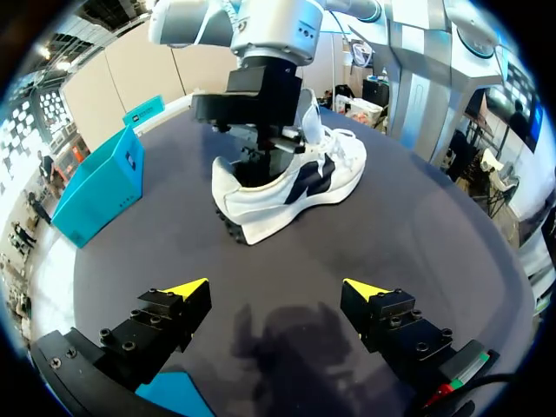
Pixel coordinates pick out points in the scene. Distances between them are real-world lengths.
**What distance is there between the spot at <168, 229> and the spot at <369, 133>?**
approx. 54.1 centimeters

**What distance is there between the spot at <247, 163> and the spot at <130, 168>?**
approx. 37.4 centimeters

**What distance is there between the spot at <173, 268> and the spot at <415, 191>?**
approx. 46.4 centimeters

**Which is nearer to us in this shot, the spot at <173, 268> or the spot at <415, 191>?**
the spot at <173, 268>

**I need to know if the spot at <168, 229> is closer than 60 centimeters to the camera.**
yes

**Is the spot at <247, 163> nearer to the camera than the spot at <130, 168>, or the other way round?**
the spot at <247, 163>

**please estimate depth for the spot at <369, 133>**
approx. 43.1 centimeters

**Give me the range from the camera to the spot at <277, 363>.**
approx. 16.0 centimeters

